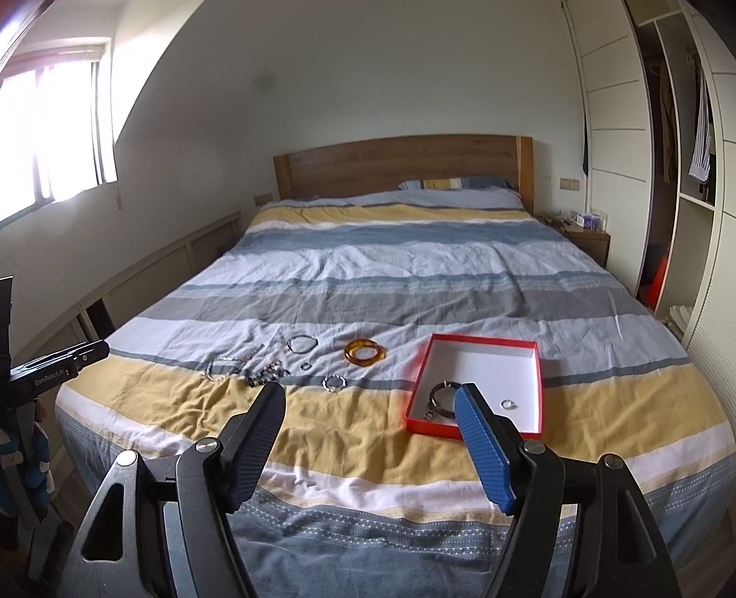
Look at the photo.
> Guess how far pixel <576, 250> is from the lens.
0.919 m
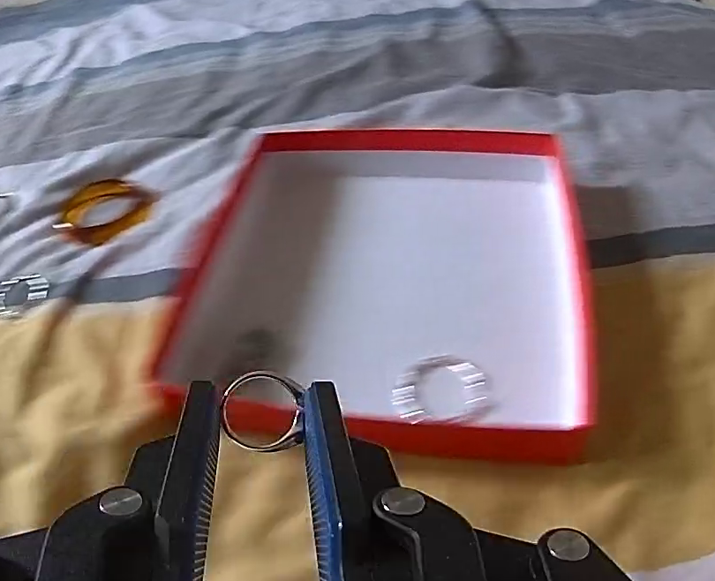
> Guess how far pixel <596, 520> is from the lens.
0.203 m
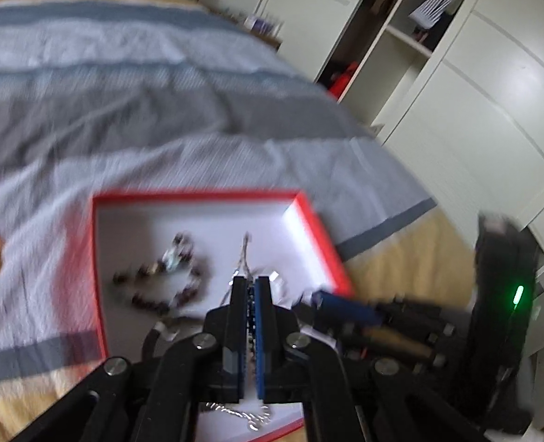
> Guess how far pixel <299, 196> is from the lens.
0.299 m
